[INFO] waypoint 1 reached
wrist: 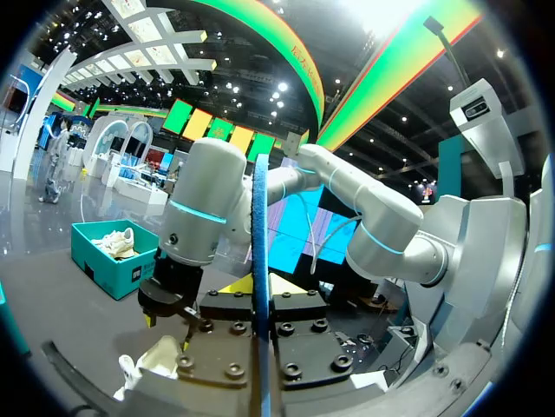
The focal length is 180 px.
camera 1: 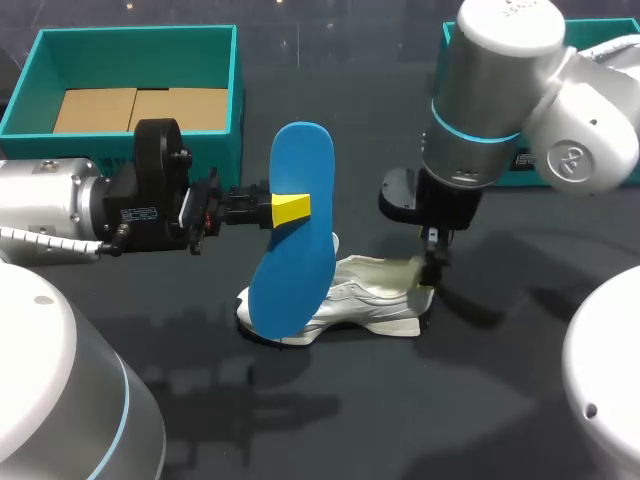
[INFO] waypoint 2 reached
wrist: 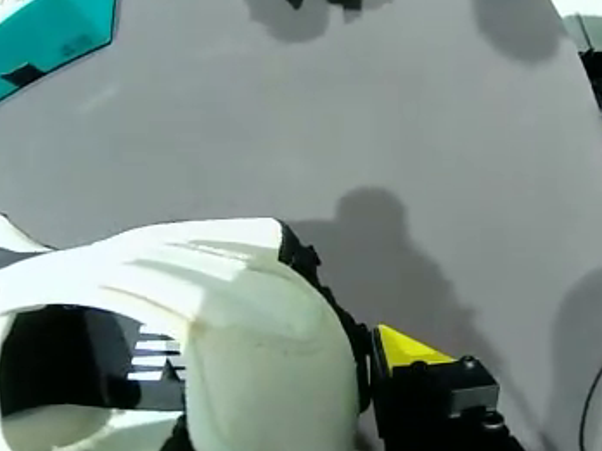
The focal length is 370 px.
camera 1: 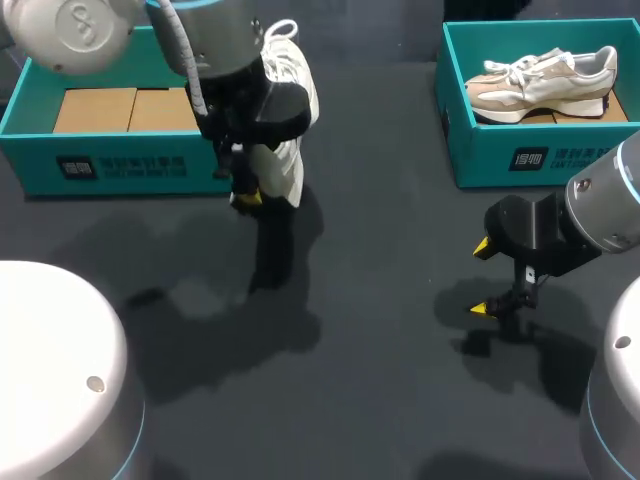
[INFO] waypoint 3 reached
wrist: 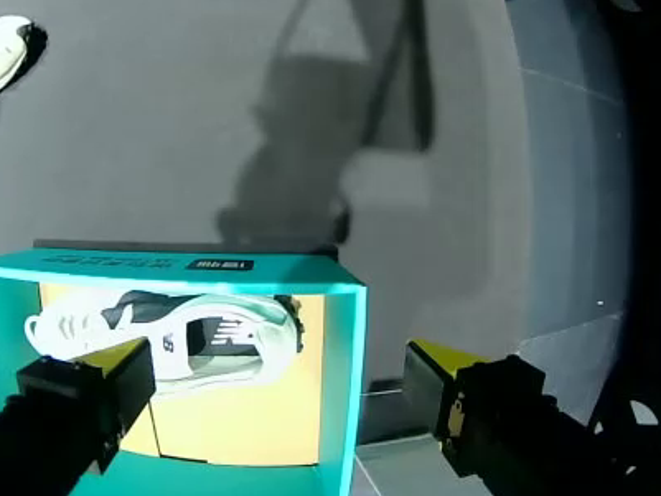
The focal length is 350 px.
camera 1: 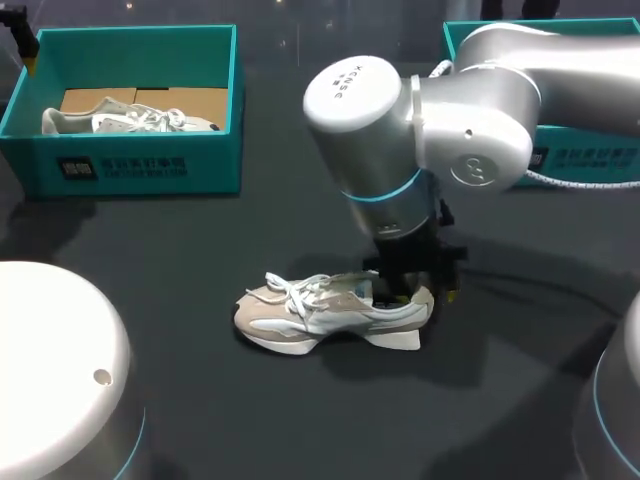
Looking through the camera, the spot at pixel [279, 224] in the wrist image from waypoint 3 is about 0.4 m away.
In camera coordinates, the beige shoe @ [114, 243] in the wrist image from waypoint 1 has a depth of 0.5 m.
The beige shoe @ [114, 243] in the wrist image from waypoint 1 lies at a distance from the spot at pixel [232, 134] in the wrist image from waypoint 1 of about 6.6 m.
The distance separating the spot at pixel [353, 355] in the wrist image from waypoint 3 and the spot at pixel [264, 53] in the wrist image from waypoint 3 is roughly 0.3 m.
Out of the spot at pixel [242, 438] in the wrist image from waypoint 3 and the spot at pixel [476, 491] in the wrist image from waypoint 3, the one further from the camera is the spot at pixel [242, 438] in the wrist image from waypoint 3.
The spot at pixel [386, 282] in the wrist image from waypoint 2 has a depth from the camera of 0.4 m.
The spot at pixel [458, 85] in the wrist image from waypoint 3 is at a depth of 0.4 m.
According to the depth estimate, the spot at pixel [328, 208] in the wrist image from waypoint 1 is 2.4 m from the camera.
